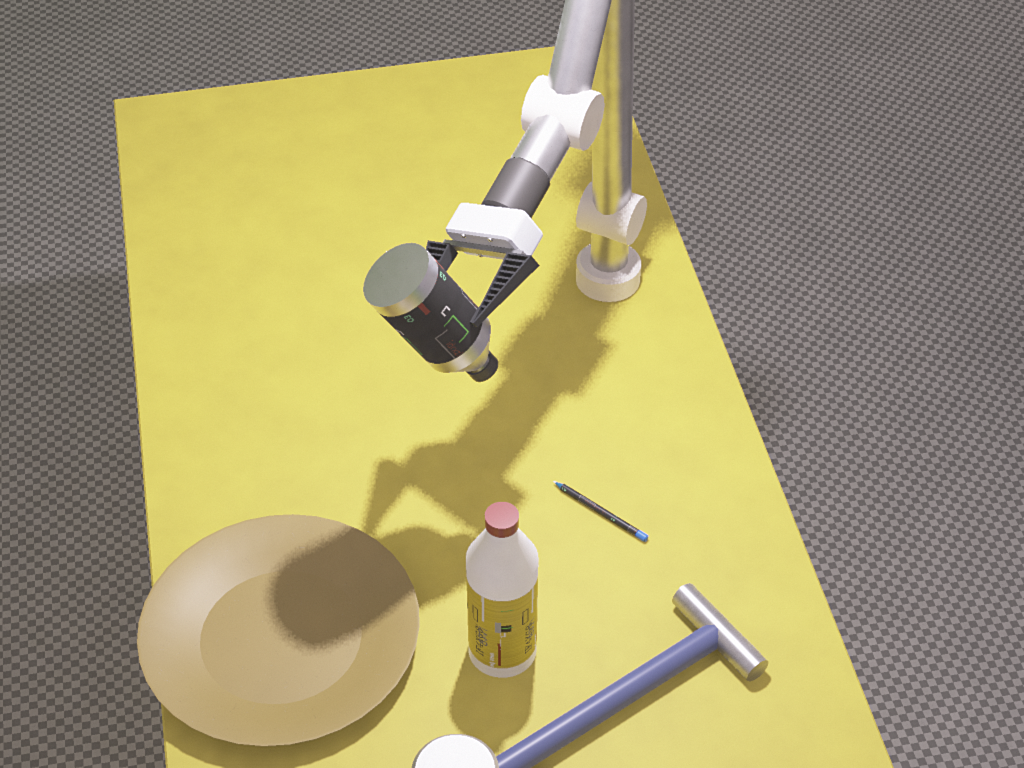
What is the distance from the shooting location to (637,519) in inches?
70.41

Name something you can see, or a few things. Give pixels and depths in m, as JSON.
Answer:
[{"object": "pen", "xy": [602, 511], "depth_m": 1.786}]

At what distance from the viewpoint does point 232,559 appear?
5.702ft

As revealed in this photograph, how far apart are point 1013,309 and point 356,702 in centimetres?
191.3

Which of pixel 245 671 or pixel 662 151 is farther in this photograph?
pixel 662 151

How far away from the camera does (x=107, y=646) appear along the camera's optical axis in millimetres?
2663

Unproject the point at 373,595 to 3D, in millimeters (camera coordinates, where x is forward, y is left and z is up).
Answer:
(1710, 134, -205)

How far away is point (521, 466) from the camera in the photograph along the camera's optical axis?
1.837 metres

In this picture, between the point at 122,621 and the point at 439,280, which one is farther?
the point at 122,621

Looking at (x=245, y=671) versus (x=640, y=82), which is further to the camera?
(x=640, y=82)

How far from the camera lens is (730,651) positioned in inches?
65.08

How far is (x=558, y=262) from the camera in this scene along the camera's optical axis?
2050 mm

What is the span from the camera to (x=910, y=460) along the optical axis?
2.919 meters

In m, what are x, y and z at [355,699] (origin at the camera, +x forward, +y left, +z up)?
(1.623, 0.144, -0.291)

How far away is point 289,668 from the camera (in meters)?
1.660

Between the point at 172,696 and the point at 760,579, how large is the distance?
57.7 cm

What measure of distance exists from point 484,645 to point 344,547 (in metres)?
0.199

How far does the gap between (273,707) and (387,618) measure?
0.139m
